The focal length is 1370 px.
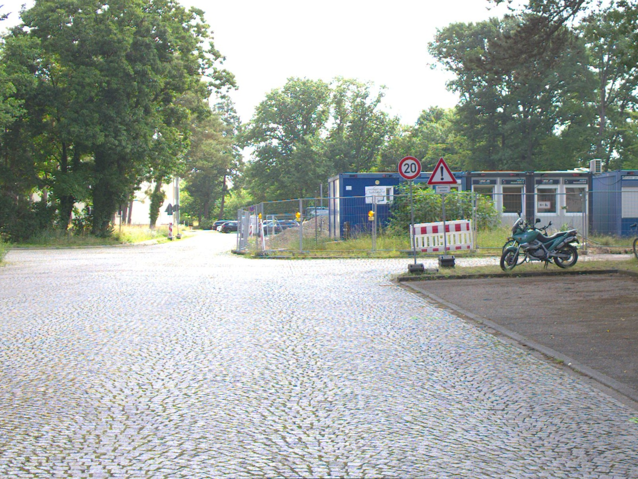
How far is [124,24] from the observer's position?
7999cm

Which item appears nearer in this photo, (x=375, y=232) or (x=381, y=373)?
(x=381, y=373)

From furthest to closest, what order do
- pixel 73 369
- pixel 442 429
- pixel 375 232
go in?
pixel 375 232, pixel 73 369, pixel 442 429

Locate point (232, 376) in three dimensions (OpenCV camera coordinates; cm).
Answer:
(-83, 131, 1317)

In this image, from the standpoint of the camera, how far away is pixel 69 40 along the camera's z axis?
79.2 meters

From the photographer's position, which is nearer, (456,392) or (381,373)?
(456,392)

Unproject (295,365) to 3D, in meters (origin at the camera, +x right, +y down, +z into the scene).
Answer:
(-0.24, 1.29, 14.13)

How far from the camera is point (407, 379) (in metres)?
13.4

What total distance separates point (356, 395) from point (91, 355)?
398cm

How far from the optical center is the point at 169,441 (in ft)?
30.3

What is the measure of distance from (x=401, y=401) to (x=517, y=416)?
1.22m

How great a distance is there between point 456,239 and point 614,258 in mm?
5618

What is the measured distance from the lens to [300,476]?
8121 millimetres

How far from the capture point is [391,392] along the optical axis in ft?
40.5

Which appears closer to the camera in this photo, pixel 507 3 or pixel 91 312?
pixel 91 312

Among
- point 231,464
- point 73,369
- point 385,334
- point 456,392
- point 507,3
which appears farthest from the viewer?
point 507,3

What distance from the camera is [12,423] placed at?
987 centimetres

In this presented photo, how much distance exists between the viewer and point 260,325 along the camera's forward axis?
19.4 metres

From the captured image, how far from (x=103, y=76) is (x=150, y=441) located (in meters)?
71.1

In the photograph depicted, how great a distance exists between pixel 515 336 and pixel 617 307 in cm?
449

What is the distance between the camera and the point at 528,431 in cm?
1028

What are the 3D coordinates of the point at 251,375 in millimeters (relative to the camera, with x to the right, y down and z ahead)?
(-646, 1300, 13139)

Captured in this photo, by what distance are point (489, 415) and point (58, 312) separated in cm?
1176
